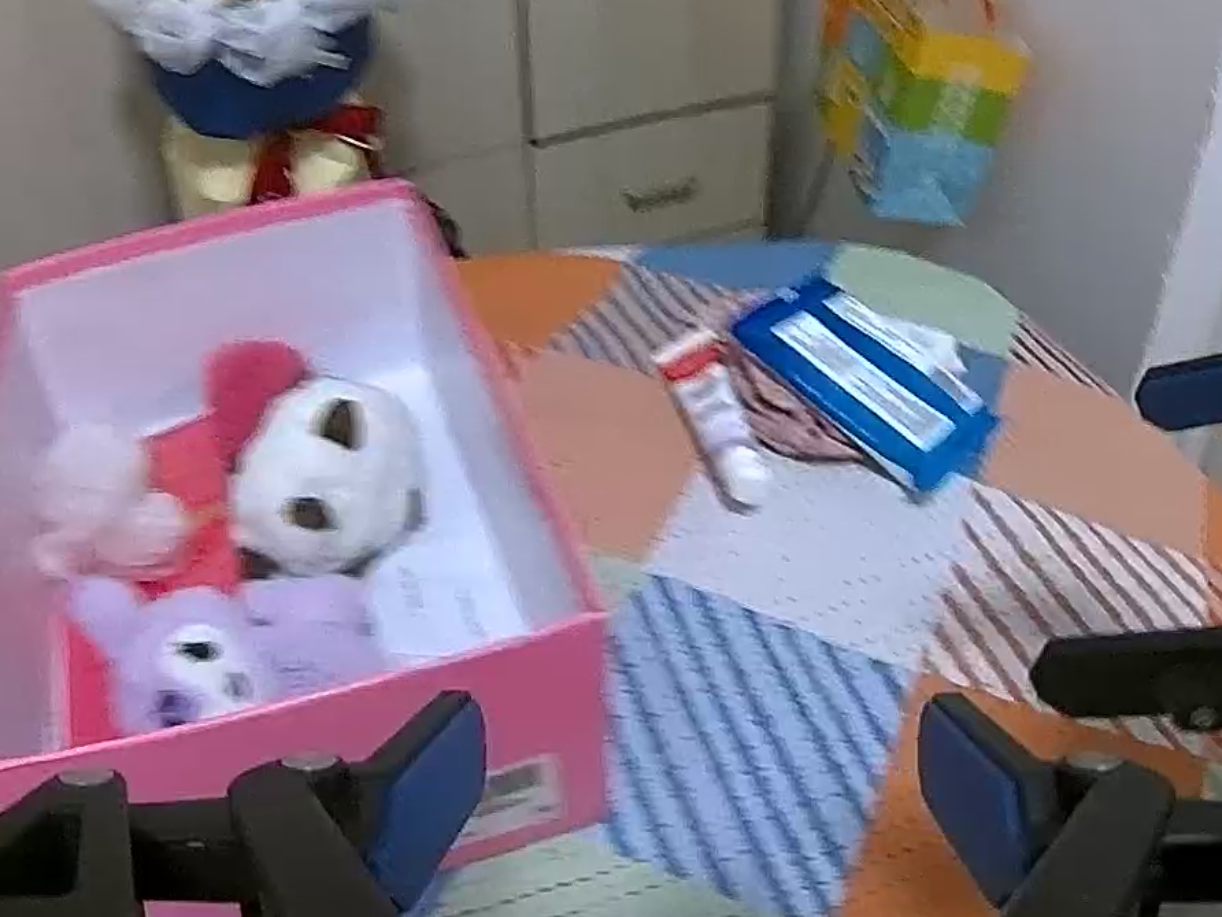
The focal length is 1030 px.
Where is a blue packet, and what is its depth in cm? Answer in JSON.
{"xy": [858, 366], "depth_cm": 47.8}
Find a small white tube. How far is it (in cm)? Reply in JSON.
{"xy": [691, 366], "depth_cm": 51.6}
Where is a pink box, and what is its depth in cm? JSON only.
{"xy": [104, 335], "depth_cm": 43.0}
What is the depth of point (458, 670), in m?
0.249
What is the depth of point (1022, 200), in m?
0.935
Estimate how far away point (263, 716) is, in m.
0.232
